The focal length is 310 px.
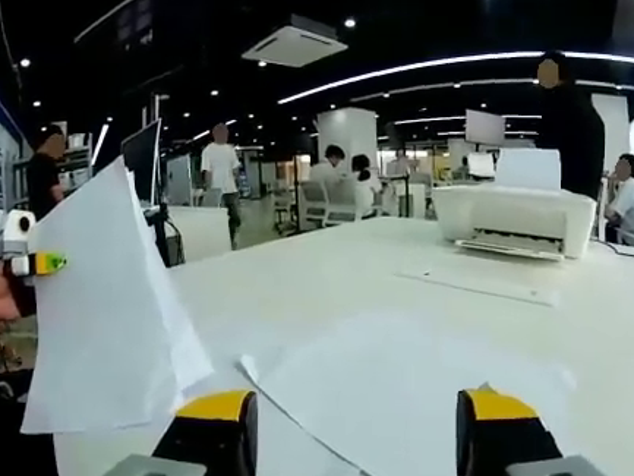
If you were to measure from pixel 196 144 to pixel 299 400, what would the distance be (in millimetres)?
5829

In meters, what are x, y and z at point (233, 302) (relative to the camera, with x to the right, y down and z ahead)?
(-0.136, 0.101, 0.476)

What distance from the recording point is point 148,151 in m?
0.75

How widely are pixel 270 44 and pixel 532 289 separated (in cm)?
351.6

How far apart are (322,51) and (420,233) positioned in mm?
3211

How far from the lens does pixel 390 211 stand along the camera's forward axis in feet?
12.16

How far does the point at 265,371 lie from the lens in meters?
0.29

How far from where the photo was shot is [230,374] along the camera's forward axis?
0.929 feet

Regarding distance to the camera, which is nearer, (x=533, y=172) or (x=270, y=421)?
(x=270, y=421)

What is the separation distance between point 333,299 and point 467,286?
0.22 meters

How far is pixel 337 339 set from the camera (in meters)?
0.34

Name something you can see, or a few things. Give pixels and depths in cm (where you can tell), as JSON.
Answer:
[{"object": "sheet", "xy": [106, 302]}, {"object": "printer", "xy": [508, 221], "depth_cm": 65.8}]

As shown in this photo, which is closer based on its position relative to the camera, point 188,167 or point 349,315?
point 349,315

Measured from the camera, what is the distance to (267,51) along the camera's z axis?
313.3 cm

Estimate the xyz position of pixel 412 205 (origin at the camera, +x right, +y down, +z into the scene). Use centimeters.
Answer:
(134.0, -46.8, 421.5)

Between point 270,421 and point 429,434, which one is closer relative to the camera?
point 429,434

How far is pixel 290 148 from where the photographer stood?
5172 millimetres

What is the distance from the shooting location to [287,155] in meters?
5.16
